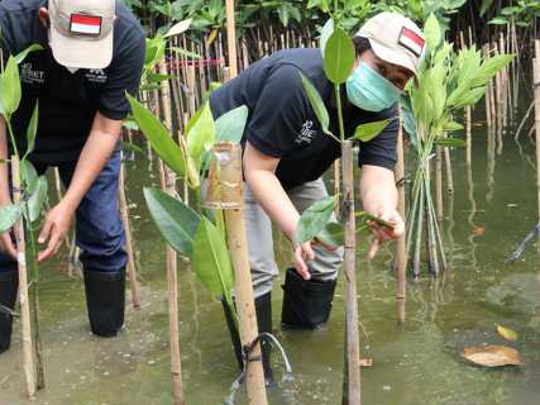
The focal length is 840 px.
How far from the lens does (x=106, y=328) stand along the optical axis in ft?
11.2

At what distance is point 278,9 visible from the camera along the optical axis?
5.81m

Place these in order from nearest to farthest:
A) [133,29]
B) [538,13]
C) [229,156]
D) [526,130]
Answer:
[229,156], [133,29], [538,13], [526,130]

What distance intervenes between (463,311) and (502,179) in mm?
2002

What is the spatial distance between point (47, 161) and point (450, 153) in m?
3.68

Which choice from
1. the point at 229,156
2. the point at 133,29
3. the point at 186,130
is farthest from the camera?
the point at 133,29

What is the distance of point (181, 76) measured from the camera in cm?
669

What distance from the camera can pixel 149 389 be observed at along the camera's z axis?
2984 mm

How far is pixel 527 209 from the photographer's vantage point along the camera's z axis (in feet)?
15.2

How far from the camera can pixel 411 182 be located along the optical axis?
5216mm

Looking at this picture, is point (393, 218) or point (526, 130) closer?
point (393, 218)

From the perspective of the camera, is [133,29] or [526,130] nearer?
[133,29]

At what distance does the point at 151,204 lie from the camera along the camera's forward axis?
5.86 ft

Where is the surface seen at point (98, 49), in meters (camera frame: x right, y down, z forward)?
(-0.54, -0.48, 2.66)

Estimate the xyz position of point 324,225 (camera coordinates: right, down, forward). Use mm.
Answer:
(133, 56, 2047)

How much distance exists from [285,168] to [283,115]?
17.9 inches

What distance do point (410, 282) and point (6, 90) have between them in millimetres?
2066

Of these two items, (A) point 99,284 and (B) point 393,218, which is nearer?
(B) point 393,218

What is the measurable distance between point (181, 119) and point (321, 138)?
3.48 m

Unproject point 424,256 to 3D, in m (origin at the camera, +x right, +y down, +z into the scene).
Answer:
(0.75, 0.26, 4.07)

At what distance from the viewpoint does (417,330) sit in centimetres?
332

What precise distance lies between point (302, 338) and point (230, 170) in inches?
73.7

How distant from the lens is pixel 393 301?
360 centimetres
